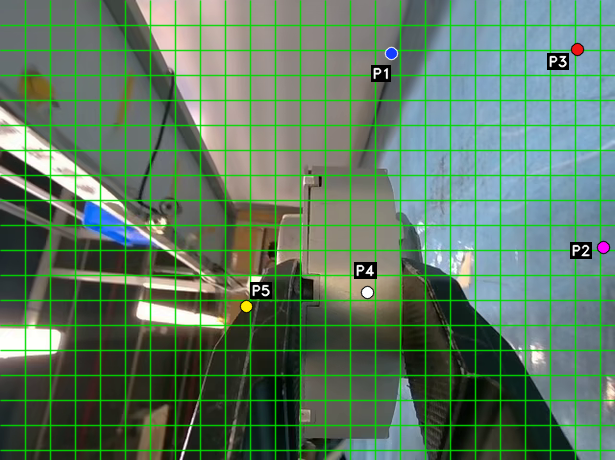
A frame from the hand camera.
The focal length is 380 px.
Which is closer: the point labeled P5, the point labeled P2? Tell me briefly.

The point labeled P5.

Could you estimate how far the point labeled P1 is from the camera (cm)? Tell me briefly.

It's about 76.2 centimetres away.

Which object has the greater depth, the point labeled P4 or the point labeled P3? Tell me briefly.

The point labeled P3 lies farther out.

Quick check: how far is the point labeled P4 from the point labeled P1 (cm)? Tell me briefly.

Around 78.7 centimetres.

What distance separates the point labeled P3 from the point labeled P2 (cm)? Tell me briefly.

9.4 centimetres or so.

